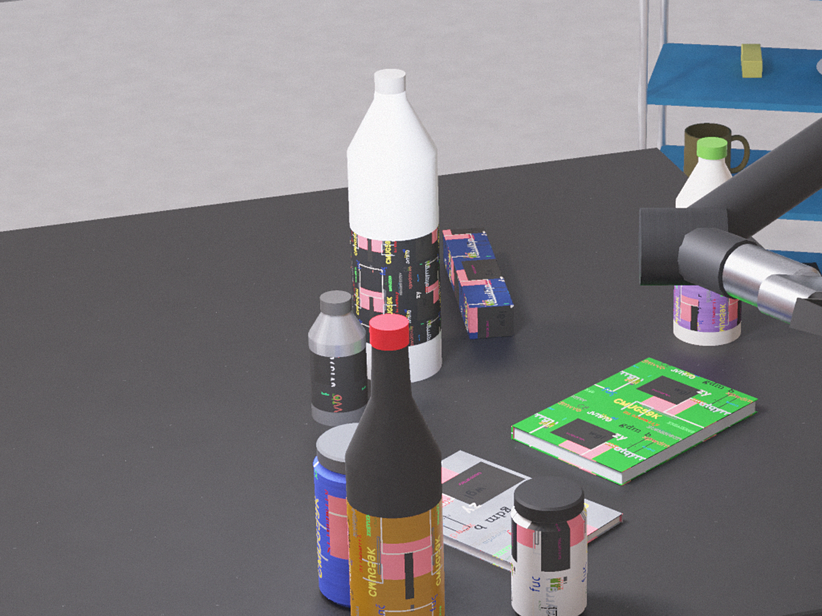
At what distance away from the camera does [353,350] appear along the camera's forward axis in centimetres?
239.9

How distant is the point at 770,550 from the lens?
2.193 m

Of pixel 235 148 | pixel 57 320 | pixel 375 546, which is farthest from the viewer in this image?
pixel 235 148

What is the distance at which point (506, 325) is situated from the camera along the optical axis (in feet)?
8.518

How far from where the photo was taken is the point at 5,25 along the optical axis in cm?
645.4

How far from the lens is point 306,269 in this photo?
2.774 m

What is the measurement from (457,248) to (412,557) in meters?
0.796

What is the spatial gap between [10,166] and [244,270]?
2.867 meters

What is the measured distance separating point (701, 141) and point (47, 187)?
309.7 cm

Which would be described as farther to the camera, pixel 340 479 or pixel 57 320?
pixel 57 320

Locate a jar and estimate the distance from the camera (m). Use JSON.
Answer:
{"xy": [549, 548], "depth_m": 2.054}

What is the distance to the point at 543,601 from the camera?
2075mm

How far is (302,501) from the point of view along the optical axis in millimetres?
2293

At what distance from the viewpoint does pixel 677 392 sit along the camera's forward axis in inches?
96.18

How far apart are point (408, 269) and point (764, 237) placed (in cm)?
271.8

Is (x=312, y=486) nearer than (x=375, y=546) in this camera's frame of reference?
No

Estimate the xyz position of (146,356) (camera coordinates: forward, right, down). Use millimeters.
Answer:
(2580, -272, 50)

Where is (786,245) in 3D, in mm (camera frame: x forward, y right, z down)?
(5040, 753, -126)
